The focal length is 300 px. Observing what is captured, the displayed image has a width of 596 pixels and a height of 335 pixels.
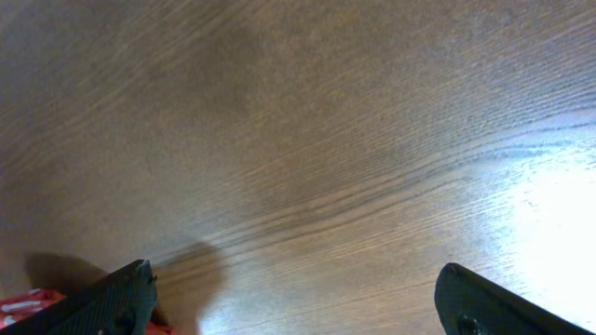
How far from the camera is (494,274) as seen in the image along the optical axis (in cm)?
22.8

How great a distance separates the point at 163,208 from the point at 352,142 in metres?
0.184

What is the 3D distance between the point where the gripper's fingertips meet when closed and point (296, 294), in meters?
0.197

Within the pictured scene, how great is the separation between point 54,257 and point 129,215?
13.0 cm

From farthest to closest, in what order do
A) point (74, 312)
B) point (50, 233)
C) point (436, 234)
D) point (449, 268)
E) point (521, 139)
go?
point (50, 233), point (436, 234), point (521, 139), point (449, 268), point (74, 312)

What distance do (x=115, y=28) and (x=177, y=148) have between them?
106 millimetres

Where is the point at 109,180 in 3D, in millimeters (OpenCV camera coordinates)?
(-177, 13, 285)

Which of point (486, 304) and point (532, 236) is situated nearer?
point (486, 304)

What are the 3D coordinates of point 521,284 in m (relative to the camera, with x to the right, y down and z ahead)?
(0.171, 0.089, 0.225)

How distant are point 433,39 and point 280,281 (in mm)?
227

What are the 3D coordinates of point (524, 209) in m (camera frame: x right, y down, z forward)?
(0.161, 0.030, 0.209)

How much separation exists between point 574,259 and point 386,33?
0.677 ft

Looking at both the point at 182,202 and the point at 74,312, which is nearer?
the point at 74,312

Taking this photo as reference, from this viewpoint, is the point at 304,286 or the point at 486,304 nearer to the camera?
the point at 486,304

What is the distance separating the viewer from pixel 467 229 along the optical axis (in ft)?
0.730

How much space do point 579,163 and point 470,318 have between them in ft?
0.608

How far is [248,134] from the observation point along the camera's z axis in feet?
0.786

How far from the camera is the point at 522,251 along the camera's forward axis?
21.8 centimetres

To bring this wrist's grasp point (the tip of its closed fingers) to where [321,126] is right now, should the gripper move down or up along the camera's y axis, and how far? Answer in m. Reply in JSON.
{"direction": "up", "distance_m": 0.065}

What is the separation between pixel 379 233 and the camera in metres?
0.239

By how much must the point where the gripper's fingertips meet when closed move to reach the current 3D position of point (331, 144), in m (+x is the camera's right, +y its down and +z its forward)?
(0.028, -0.051, 0.132)

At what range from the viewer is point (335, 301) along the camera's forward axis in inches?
10.51

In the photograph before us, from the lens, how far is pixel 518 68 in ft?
0.611

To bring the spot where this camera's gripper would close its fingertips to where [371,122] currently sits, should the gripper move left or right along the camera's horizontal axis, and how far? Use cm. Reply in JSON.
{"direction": "right", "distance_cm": 5.4}

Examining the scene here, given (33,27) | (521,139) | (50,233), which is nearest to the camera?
(521,139)

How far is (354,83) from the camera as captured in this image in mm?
211

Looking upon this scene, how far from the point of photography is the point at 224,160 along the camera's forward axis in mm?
251
